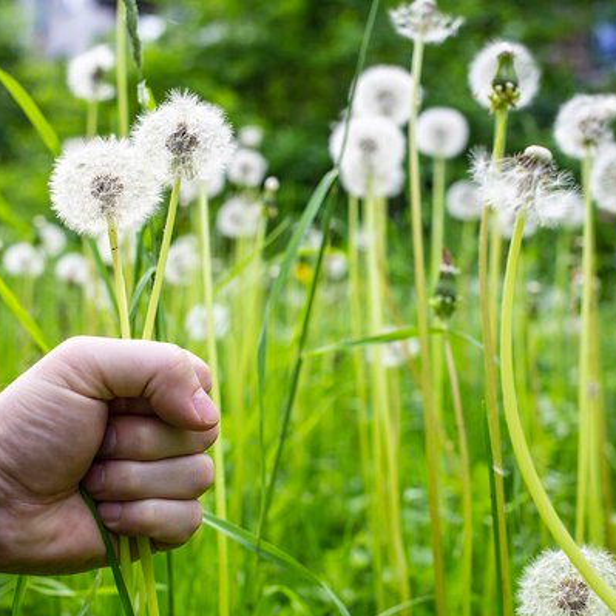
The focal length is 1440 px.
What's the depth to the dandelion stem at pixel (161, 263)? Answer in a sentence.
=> As far as I can tell, the dandelion stem at pixel (161, 263) is 58.0 cm from the camera.
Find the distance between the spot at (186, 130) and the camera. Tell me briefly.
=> The depth of the spot at (186, 130) is 59.4 cm.
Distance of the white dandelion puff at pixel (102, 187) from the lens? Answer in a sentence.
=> Looking through the camera, the white dandelion puff at pixel (102, 187) is about 59.3 cm away.
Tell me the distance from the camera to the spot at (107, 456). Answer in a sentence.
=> The spot at (107, 456) has a depth from the camera of 61.1 cm.
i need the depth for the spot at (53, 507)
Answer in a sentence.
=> In this image, the depth of the spot at (53, 507) is roughly 61.7 cm.
